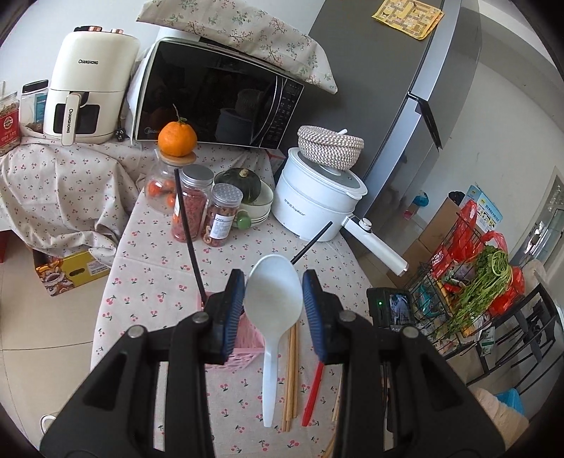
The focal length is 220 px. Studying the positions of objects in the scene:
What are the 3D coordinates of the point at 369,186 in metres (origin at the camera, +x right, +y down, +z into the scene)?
(0.319, -0.114, 0.661)

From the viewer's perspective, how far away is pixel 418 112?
488 mm

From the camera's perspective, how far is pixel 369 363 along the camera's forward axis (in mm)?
53

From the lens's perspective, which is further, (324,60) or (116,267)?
(324,60)

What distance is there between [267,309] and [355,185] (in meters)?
0.482

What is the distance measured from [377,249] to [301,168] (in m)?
0.274

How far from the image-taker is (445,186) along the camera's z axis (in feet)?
6.799

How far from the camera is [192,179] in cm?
33.1

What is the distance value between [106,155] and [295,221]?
1.675 feet

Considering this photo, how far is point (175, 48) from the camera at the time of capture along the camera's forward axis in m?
0.315

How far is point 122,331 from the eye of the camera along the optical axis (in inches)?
8.81

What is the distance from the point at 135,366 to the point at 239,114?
0.598m

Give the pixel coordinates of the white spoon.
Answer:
(273, 299)

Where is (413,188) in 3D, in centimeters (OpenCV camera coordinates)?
(77.2, -18.2, 100.0)

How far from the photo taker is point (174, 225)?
39.0 centimetres

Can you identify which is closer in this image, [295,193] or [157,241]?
[157,241]

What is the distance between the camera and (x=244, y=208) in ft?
1.510

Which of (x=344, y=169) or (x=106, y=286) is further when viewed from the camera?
(x=344, y=169)
